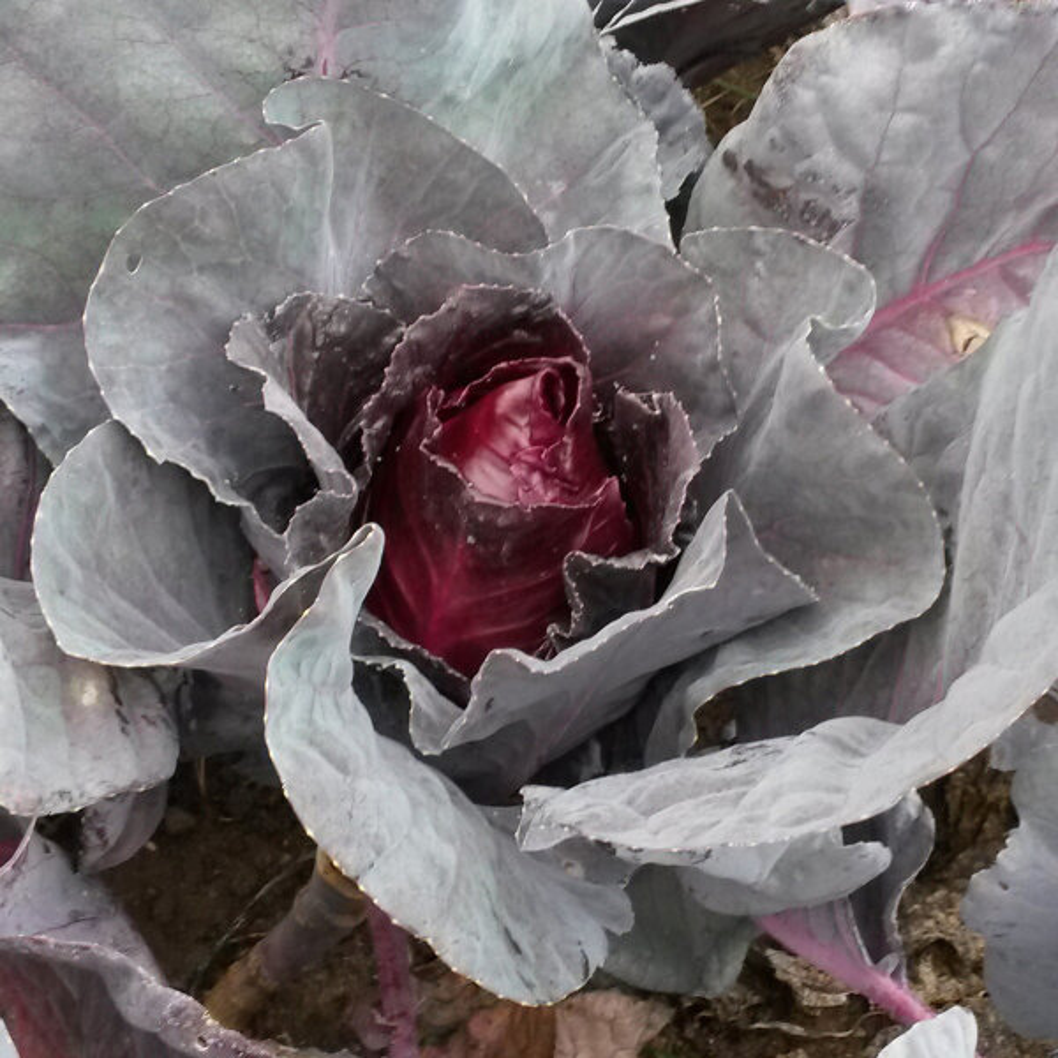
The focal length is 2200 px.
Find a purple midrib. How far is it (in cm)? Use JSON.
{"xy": [951, 283], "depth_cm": 100.4}
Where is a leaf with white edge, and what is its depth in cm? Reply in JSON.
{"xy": [418, 820], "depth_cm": 79.9}
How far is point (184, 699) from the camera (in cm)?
92.9
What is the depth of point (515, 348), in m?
0.89
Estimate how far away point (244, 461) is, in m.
0.90
